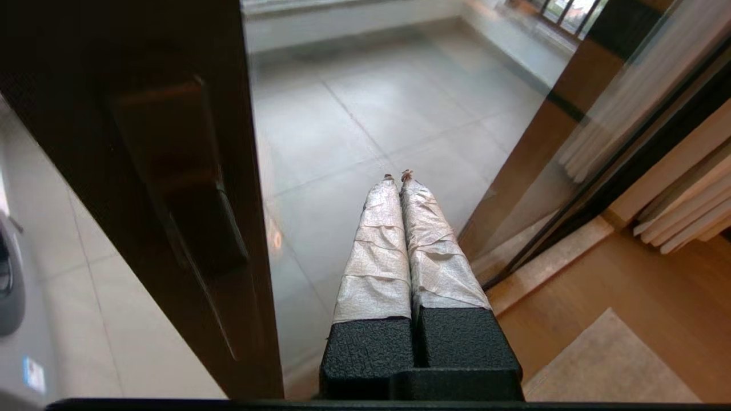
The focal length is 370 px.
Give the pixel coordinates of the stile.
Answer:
(114, 188)

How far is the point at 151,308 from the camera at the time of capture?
3.567 ft
